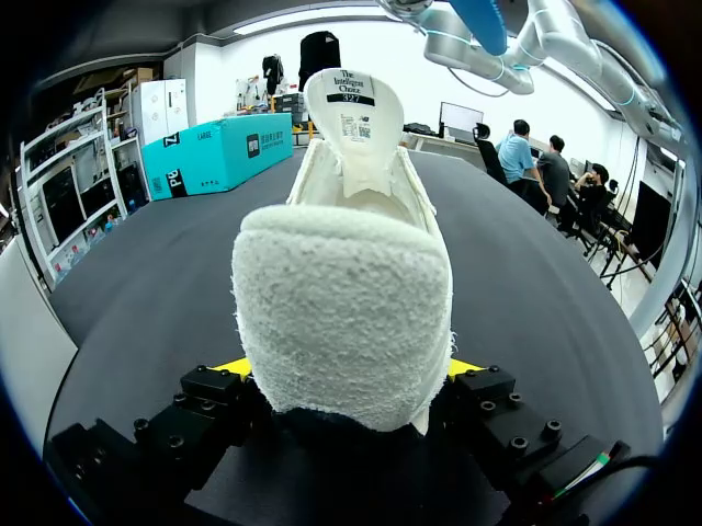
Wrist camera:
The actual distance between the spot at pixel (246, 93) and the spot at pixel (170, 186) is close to 3455 millimetres.
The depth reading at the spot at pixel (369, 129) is 133 millimetres.
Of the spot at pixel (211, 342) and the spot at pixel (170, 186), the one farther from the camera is the spot at pixel (170, 186).
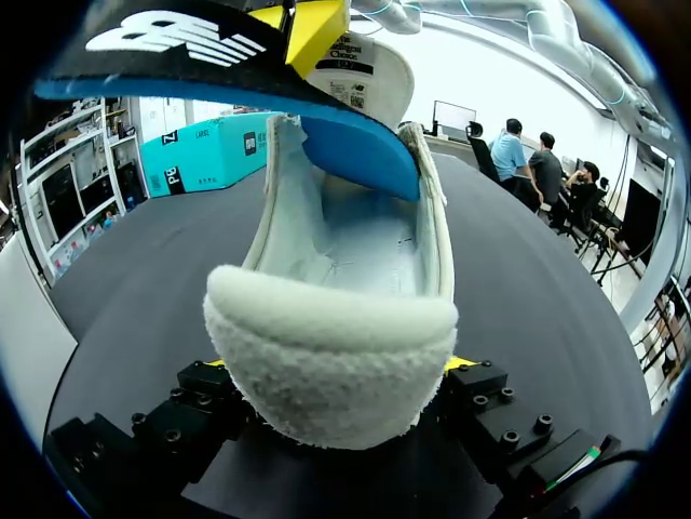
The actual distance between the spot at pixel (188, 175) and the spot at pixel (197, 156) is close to 56 millimetres.
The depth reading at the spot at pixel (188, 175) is 395 millimetres.
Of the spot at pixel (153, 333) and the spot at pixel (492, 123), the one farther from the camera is the spot at pixel (492, 123).
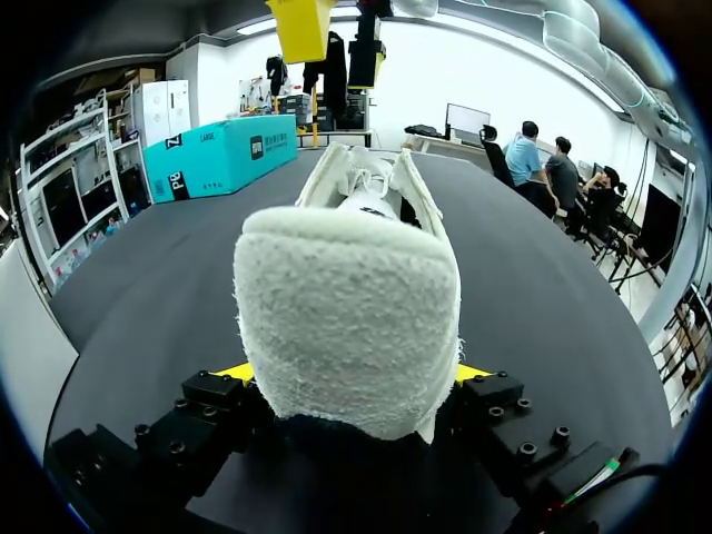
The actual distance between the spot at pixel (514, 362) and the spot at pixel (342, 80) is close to 2384 millimetres.
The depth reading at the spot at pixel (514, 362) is 133 millimetres.
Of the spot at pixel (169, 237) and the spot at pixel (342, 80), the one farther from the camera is the spot at pixel (342, 80).
